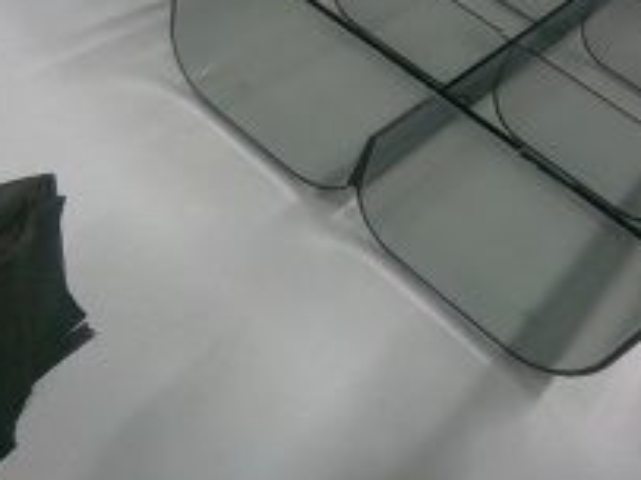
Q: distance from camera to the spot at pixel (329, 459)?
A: 12.3 cm
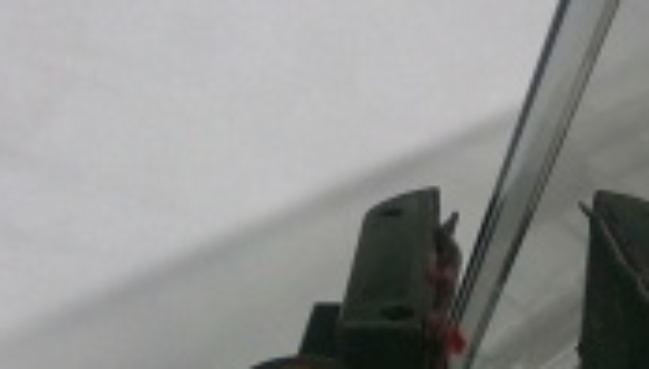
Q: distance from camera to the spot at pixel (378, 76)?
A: 26.2 cm
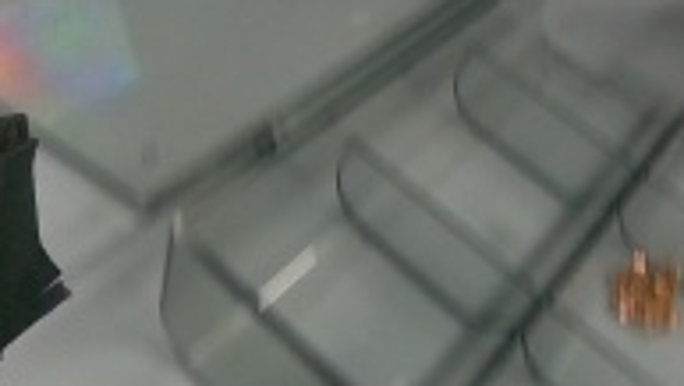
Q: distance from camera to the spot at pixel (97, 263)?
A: 18.2 cm
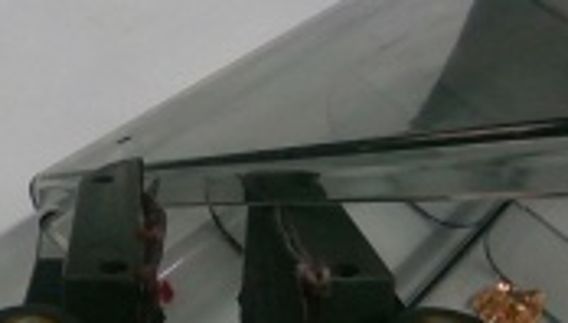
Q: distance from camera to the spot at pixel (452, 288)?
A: 21.4 cm
